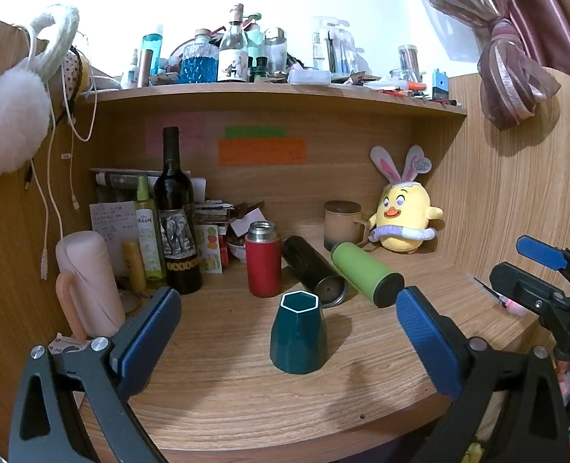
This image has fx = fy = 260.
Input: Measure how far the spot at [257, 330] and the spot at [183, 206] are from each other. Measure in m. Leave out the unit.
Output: 0.229
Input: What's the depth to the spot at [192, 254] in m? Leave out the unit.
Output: 0.438
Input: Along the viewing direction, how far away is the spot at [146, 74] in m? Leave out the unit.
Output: 0.320
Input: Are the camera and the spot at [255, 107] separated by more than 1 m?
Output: no
